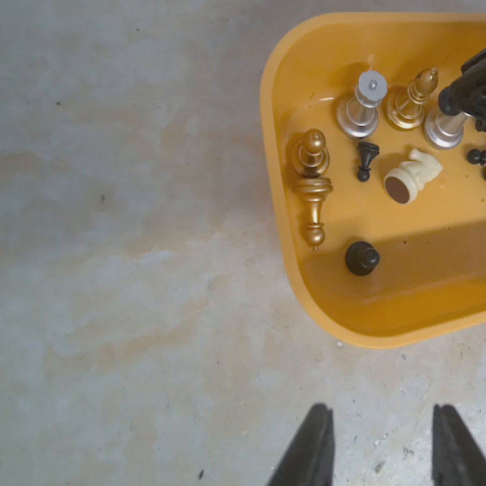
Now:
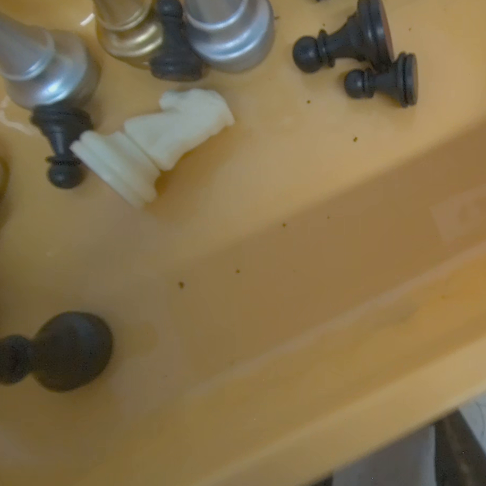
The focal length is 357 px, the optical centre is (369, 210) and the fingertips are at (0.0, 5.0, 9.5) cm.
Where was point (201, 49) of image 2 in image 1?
[435, 139]
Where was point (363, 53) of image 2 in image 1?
out of view
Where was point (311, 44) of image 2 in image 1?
[479, 154]
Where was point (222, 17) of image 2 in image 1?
[452, 132]
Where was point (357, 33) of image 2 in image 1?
out of view
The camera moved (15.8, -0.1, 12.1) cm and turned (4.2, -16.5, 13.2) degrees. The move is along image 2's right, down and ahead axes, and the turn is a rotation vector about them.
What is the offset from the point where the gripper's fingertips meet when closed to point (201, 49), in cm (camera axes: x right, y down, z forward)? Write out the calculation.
Same point in image 1: (435, 139)
Lens distortion: small
Without the rotation = (435, 139) rotated by (-4.2, 16.5, -13.2) degrees = (531, 134)
Disparity in x = 531 - 201 = 330 px
Pixels from centre = 531 - 369 = 162 px
Depth = (focal length * move right - pixels from centre * move ahead) / disparity = (357 * 15.8 - 162 * 12.1) / 330 = (5640.6 - 1960.2) / 330 = 3680.4 / 330 = 11.2 cm
Right of the camera ≈ -5.3 cm
Down from the camera ≈ -4.8 cm
From the fingertips = (right, down, depth) - fingertips = (-5.3, -4.8, 11.2) - (0.0, 5.0, 9.5) = (-5.3, -9.8, 1.7) cm
Would closing now pinch that exact spot? no
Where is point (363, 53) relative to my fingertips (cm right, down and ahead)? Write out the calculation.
Same point in image 1: out of view, so can't triangulate
Estimated depth ≈ 10.9 cm
Right of the camera ≈ -0.2 cm
Down from the camera ≈ -4.5 cm
From the fingertips = (right, down, depth) - fingertips = (-0.2, -4.5, 10.9) - (0.0, 5.0, 9.5) = (-0.2, -9.5, 1.4) cm
Would closing now pinch that exact spot? no
